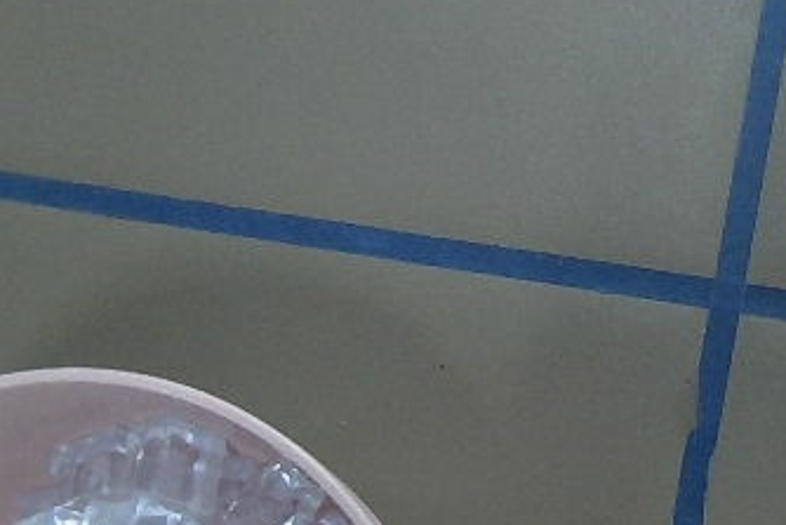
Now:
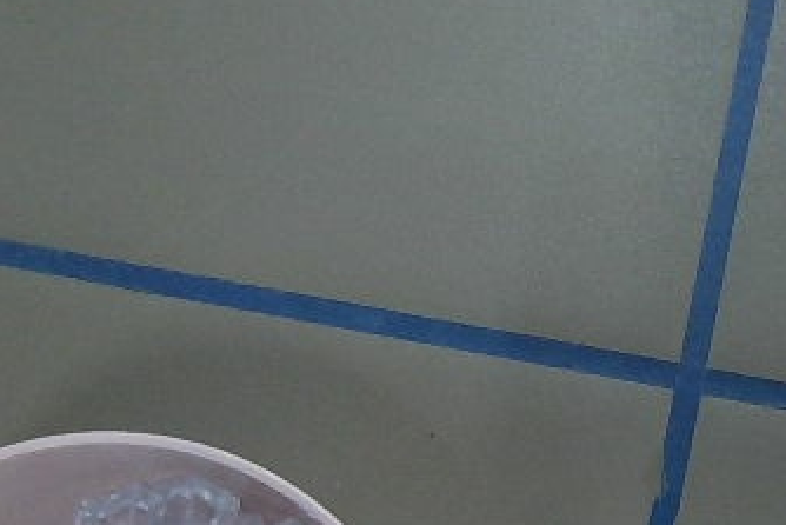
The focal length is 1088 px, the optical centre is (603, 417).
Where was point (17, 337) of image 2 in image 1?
[1, 273]
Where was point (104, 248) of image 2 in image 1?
[87, 173]
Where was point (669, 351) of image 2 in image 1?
[703, 266]
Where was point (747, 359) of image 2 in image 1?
out of view
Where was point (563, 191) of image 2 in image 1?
[580, 89]
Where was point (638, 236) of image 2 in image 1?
[666, 136]
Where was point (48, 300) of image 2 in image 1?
[31, 231]
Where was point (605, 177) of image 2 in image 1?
[628, 71]
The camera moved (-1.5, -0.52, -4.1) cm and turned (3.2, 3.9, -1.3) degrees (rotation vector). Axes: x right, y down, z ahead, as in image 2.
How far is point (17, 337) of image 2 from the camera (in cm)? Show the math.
Match in image 1: (1, 273)
Lens distortion: small
With the camera's turn undone = (1, 273) rotated by (-3.2, -3.9, 1.3) degrees = (-93, 315)
Parallax in x = -93 − 17 = -110 px
Pixels from centre = -93 − 603 = -696 px
Depth = (focal length × move right − pixels from centre × move ahead) ÷ parallax = (1088 × (-1.5) − (-696) × (-4.1)) ÷ (-110) = (-1632 − 2853.6) ÷ (-110) = -4485.6 ÷ (-110) = 40.8 cm
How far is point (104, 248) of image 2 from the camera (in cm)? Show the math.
Match in image 1: (87, 173)
Lens distortion: small
With the camera's turn undone = (87, 173) rotated by (-3.2, -3.9, 1.3) degrees = (5, 216)
Parallax in x = 5 − 104 = -99 px
Pixels from centre = 5 − 603 = -598 px
Depth = (focal length × move right − pixels from centre × move ahead) ÷ parallax = (1088 × (-1.5) − (-598) × (-4.1)) ÷ (-99) = (-1632 − 2451.8) ÷ (-99) = -4083.8 ÷ (-99) = 41.3 cm
